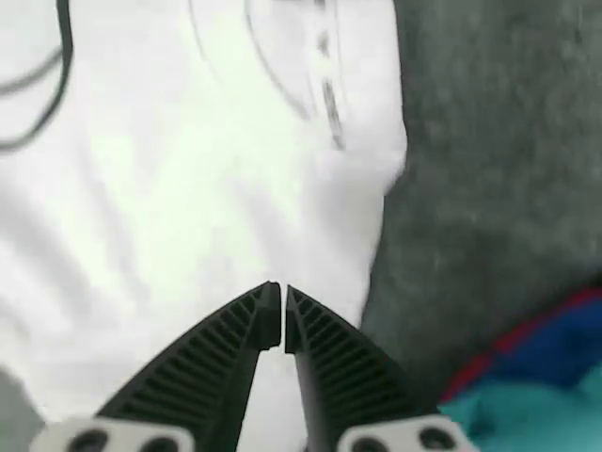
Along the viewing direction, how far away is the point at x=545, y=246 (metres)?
~0.193 m
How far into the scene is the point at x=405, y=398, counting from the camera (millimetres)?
~85 mm
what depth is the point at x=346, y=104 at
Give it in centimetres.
~17.5 cm
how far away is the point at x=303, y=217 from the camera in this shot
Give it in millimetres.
~183 mm
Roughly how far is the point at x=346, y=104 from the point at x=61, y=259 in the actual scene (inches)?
~5.3 in
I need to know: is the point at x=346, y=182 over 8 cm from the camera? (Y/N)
Y
